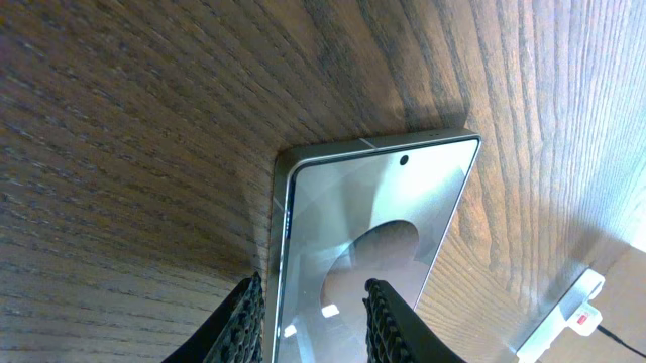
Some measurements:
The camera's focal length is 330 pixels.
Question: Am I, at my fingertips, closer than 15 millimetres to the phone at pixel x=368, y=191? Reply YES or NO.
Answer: NO

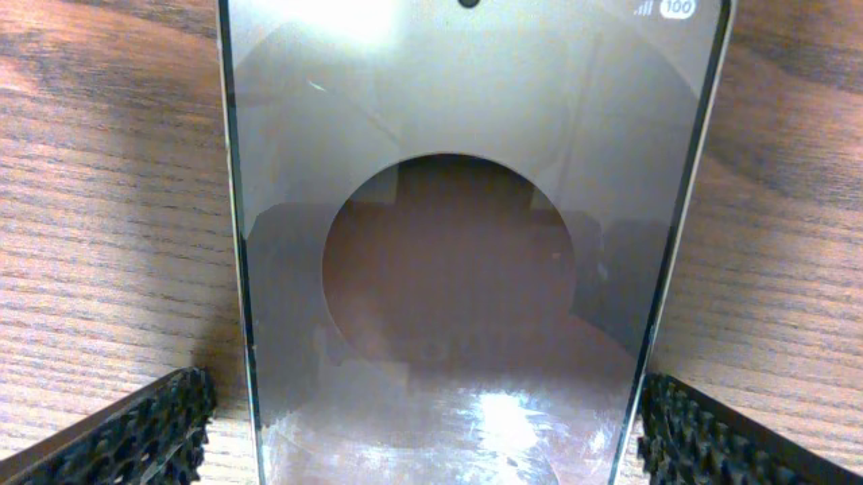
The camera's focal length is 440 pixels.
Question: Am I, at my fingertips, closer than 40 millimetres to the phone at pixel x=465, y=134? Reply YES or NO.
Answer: NO

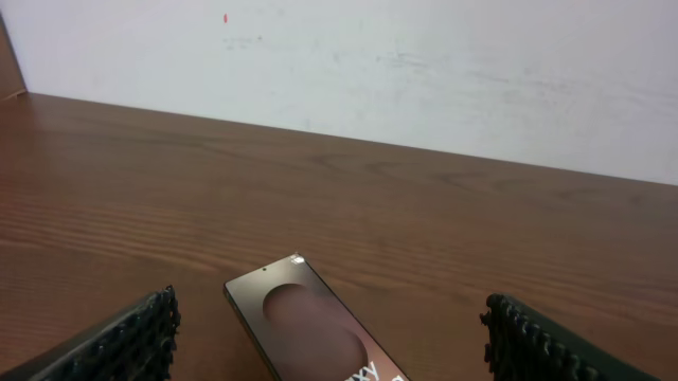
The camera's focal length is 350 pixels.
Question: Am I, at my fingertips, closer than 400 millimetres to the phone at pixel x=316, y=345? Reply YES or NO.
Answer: YES

